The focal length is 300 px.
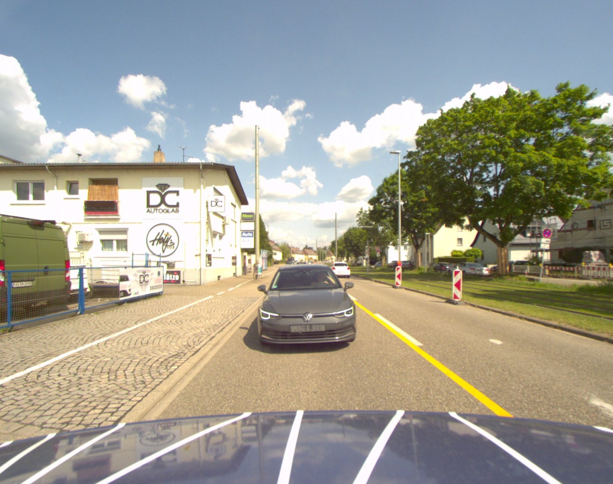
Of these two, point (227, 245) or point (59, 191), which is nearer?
point (59, 191)

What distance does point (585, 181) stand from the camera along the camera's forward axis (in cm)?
1848

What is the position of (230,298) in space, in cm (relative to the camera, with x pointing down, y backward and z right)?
(250, -1271, -331)

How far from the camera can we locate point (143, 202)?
58.5 ft

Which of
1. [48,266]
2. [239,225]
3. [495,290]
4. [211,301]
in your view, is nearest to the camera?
[48,266]

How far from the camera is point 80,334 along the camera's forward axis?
6.35 meters

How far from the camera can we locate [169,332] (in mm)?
6636

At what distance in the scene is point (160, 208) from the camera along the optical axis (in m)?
17.8

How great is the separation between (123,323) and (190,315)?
1787 millimetres

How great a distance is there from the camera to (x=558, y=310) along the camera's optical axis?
9.68m

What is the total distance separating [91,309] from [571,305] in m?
16.8

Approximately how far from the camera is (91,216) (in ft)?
57.9

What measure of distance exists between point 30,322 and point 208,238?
1099cm

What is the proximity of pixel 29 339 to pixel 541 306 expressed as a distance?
1491cm

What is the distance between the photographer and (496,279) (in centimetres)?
2126

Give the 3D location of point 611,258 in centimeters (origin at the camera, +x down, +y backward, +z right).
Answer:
(167, -2858, 2867)

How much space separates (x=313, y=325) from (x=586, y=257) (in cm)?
3304

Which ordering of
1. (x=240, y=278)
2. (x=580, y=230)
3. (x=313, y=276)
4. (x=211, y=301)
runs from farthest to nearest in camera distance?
1. (x=580, y=230)
2. (x=240, y=278)
3. (x=211, y=301)
4. (x=313, y=276)

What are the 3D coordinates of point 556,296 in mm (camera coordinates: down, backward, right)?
(2480, -13329, 11116)

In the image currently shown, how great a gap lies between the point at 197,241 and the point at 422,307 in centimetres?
1326

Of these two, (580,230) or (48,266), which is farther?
(580,230)

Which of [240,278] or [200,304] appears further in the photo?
[240,278]

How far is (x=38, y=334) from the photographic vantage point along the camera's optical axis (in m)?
6.33
